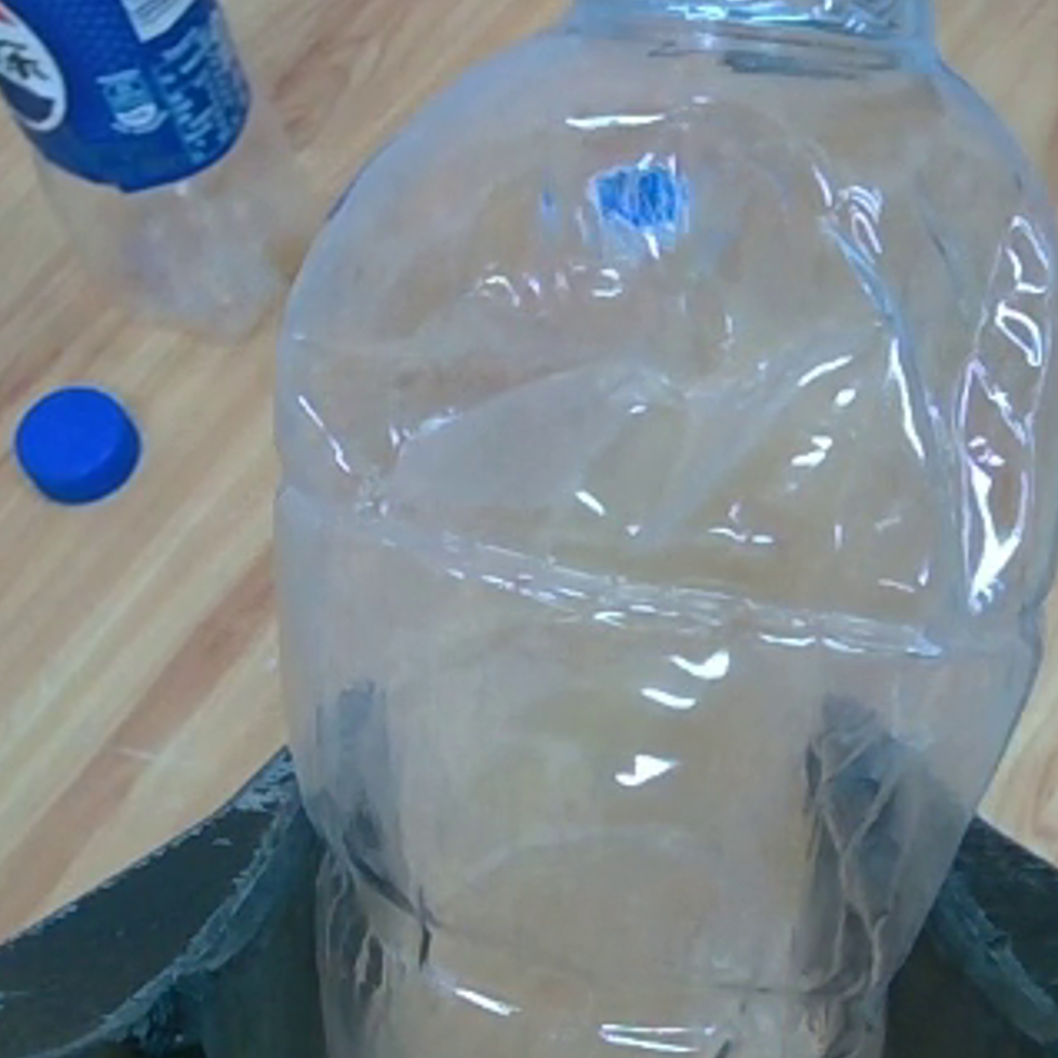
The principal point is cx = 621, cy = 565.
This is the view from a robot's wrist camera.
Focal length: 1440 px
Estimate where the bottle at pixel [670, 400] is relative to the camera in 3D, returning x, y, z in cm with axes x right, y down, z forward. (0.3, -1.0, 8.5)
